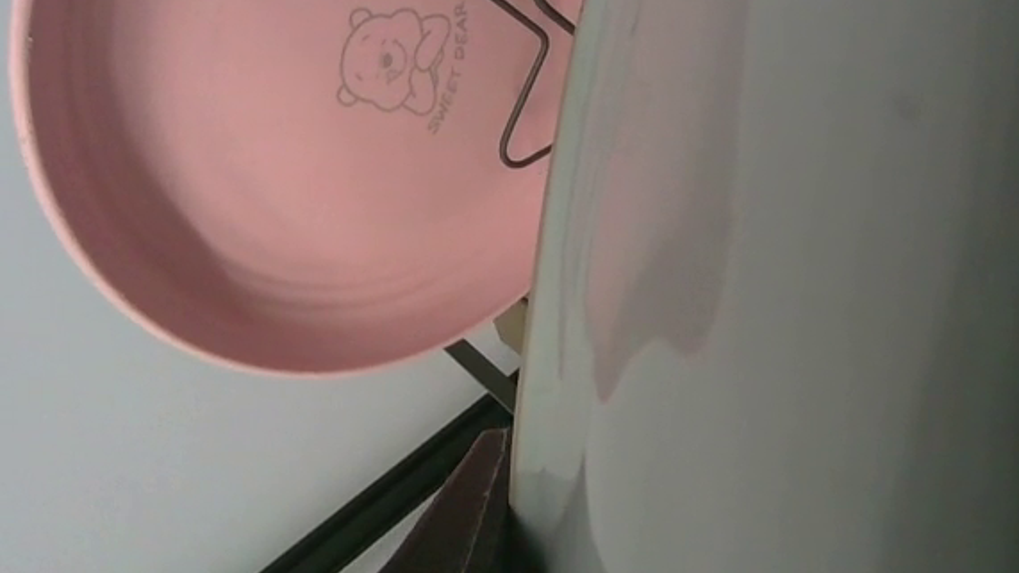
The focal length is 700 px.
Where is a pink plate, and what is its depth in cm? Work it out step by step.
Pixel: (268, 79)
Edge pixels: (13, 76), (523, 76)
Size in the image = 523 - 13 = 510 px
Real size ≈ 14.4 cm
Depth = focal length * real size / size in the image = 700 * 14.4 / 510 = 19.8 cm
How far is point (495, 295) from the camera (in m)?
0.266
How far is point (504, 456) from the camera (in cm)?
8.2
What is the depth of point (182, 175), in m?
0.188
